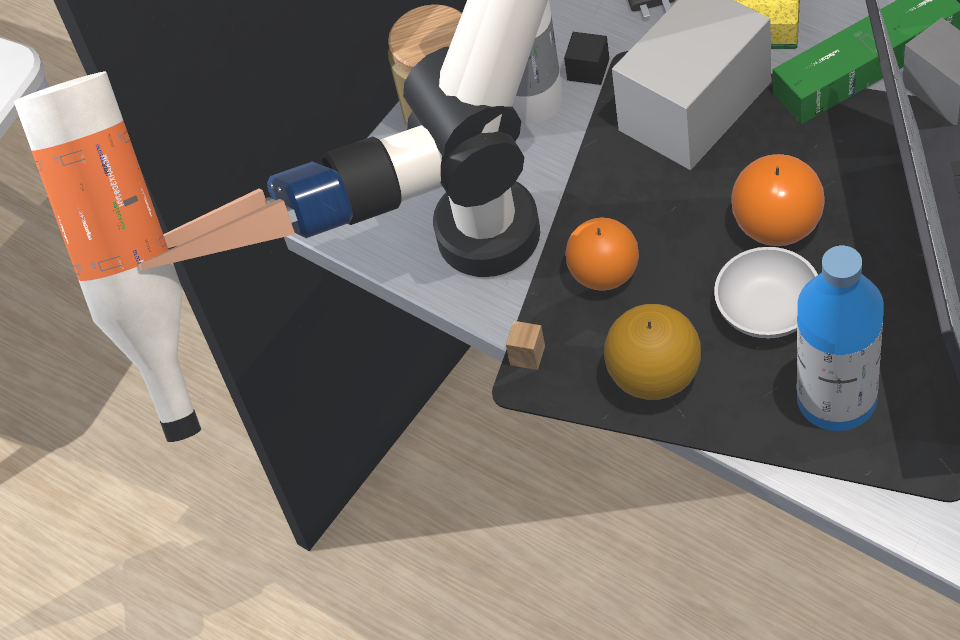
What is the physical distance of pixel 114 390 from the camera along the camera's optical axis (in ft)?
9.061

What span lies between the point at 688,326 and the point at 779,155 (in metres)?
0.190

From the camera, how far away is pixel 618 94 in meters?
1.813

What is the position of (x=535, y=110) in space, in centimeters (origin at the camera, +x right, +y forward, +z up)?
(5.2, 186.8, 19.6)

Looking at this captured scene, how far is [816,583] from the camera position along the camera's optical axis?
2467 mm

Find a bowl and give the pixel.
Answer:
[762, 291]

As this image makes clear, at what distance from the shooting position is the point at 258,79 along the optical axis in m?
2.014

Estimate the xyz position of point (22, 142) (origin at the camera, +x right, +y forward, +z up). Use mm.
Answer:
(-696, 3035, 270)

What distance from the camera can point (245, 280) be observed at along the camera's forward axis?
216.1cm

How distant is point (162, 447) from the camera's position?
2700 millimetres

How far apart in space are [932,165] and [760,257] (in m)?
0.184

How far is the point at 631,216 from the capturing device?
180.5cm

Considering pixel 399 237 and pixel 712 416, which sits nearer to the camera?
pixel 712 416

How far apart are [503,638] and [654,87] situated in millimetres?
941

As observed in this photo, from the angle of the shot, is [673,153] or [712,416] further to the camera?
[673,153]

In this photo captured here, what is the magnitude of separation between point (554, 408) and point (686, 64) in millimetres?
335

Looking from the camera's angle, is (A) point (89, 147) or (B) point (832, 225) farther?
(B) point (832, 225)

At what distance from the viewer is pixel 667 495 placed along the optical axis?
8.402 feet

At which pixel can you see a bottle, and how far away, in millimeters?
(111, 233), 1568 millimeters
